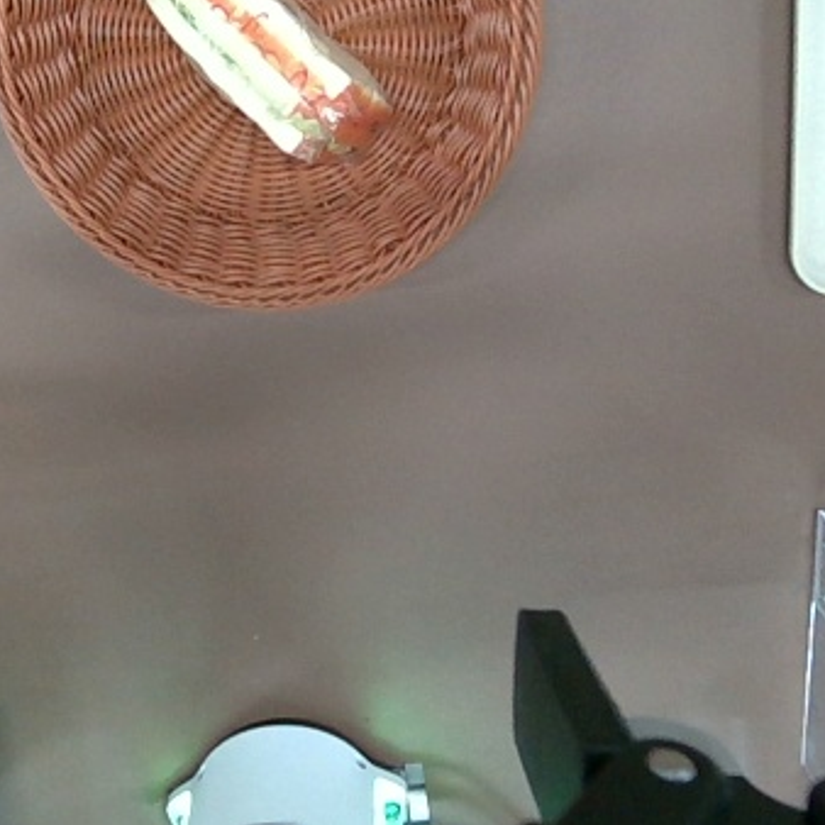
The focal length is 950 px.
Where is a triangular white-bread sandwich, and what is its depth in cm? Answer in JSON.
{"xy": [272, 62], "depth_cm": 44.6}
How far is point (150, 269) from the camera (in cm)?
54.0
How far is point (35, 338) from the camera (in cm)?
61.6
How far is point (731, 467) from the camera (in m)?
0.635
